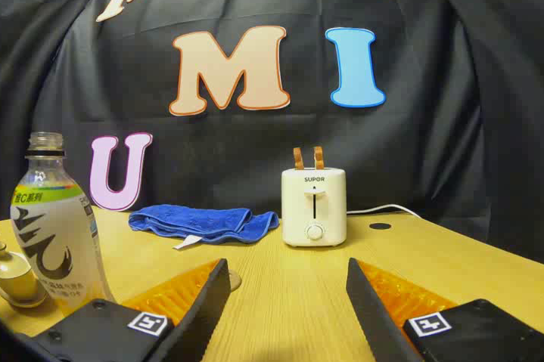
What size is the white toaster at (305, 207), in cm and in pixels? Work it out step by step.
Actual span ≈ 12.4 cm
Opposite edges: (281, 207), (346, 207)
Span in the image = 346 − 281 = 65 px
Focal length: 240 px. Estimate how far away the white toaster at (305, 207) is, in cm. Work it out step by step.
Distance from the camera = focal length × actual span ÷ span in the image = 240 × 12.4 ÷ 65 = 45.8 cm
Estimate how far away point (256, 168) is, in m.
0.860
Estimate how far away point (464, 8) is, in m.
0.790
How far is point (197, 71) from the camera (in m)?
0.805
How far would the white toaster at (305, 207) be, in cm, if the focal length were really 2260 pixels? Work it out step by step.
Distance from the camera = focal length × actual span ÷ span in the image = 2260 × 12.4 ÷ 65 = 431.1 cm
